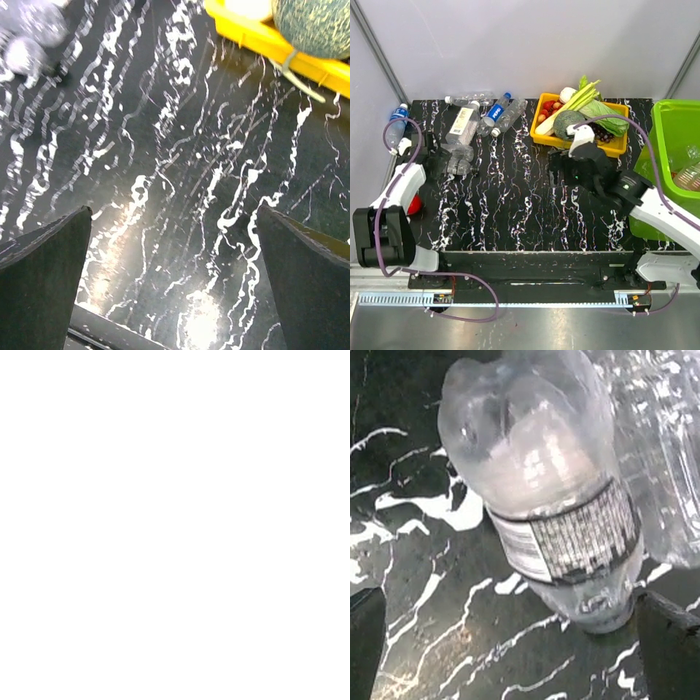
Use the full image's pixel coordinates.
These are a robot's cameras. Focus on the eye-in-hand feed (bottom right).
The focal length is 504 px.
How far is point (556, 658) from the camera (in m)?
0.281
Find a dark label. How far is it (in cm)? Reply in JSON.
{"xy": [584, 534], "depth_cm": 18.8}
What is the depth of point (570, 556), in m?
0.193
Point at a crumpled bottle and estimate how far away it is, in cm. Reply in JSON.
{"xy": [668, 405], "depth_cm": 19.3}
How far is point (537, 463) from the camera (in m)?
0.169
